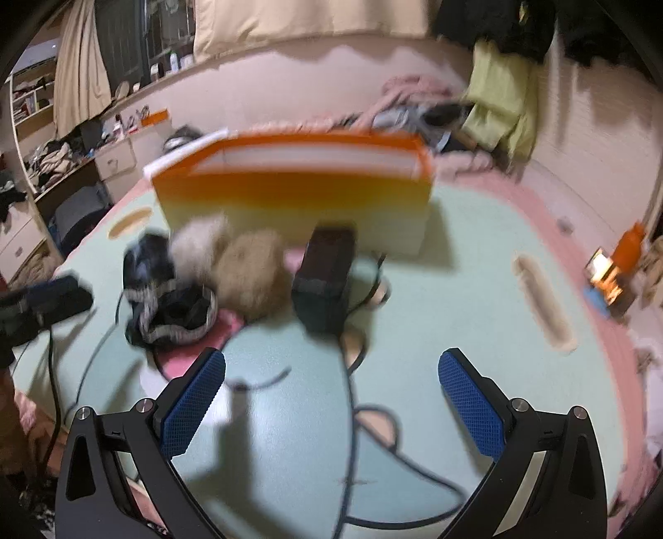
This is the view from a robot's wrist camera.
closest between point (404, 146) and point (207, 236): point (207, 236)
point (142, 281) distance to camera (centimeters): 12.3
point (120, 361) depth (centimeters): 12.1
point (322, 454) depth (from camera) (centimeters): 9.3
real distance point (404, 146) to point (207, 236) (centimeters): 21.2
point-to-point distance point (322, 454)–point (120, 361) (centimeters): 14.2
point (352, 452) z-depth (centimeters): 9.3
point-to-point distance point (352, 452)–point (142, 281) (centimeters): 14.5
